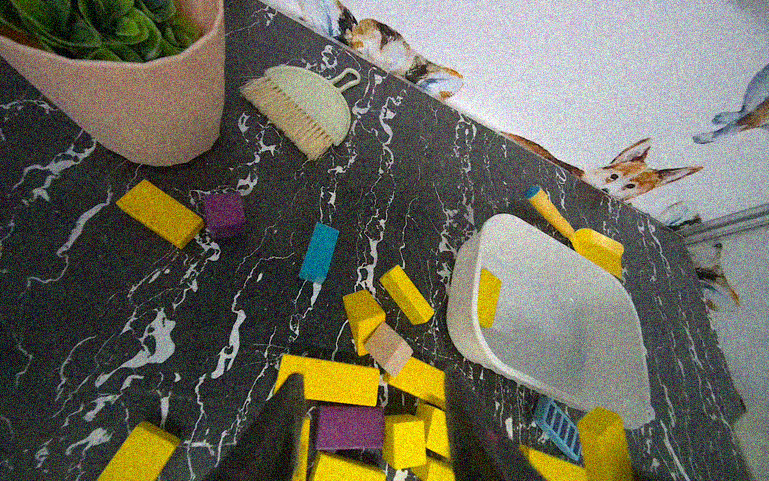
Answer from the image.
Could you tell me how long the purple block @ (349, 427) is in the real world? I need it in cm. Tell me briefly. About 5.8 cm.
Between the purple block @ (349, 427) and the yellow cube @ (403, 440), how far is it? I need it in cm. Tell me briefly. Roughly 4.7 cm.
